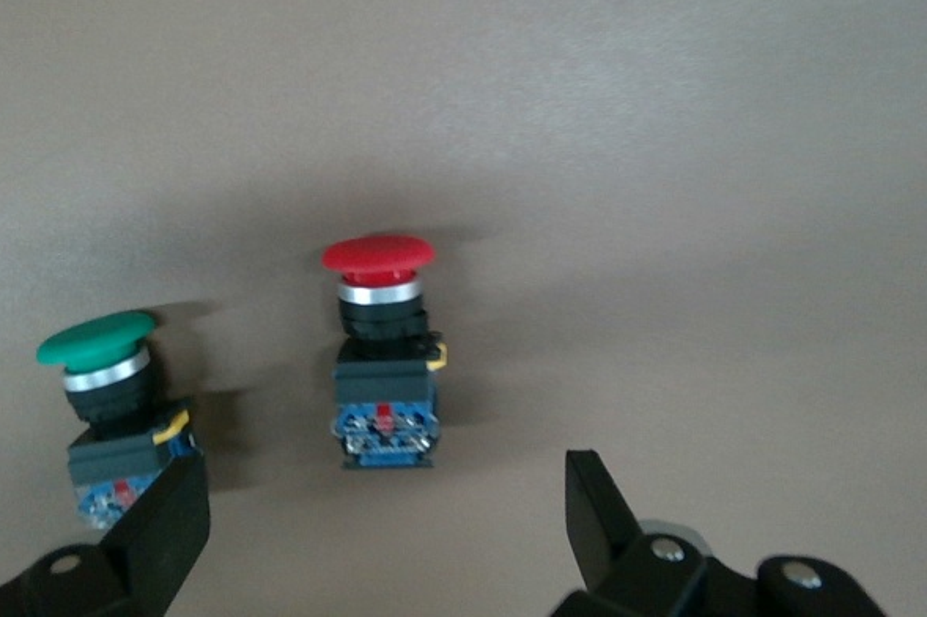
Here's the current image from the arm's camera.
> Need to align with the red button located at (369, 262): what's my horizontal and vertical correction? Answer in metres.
0.008 m to the left and 0.048 m up, then it's aligned.
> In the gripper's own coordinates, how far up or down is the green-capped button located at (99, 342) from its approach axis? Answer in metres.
The green-capped button located at (99, 342) is 0.020 m up.
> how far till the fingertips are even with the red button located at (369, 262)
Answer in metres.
About 0.045 m.
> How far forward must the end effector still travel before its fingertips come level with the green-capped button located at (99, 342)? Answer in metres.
0.048 m in the pointing direction.
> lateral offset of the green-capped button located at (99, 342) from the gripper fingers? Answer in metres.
From here, 0.101 m to the left.
